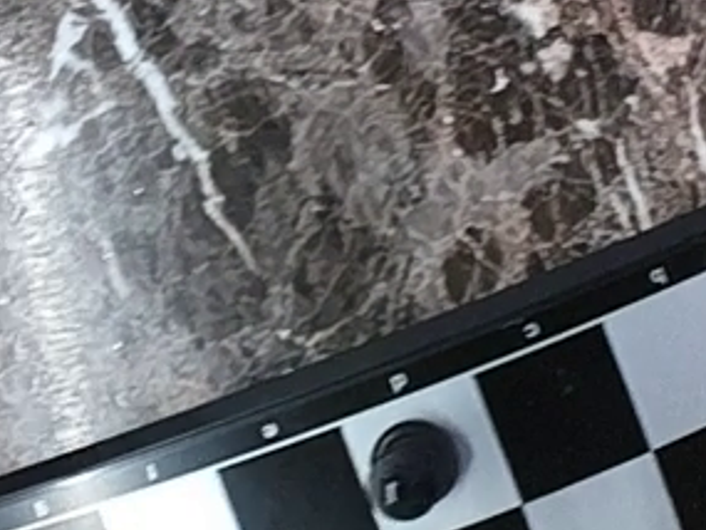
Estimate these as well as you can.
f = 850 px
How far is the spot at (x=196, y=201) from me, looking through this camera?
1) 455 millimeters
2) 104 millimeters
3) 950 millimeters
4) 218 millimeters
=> 4) 218 millimeters
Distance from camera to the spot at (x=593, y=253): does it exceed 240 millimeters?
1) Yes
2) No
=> 2) No
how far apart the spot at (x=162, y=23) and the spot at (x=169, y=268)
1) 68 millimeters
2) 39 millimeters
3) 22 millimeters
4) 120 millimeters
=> 1) 68 millimeters
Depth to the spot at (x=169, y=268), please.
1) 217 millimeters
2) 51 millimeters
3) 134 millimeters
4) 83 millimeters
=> 1) 217 millimeters
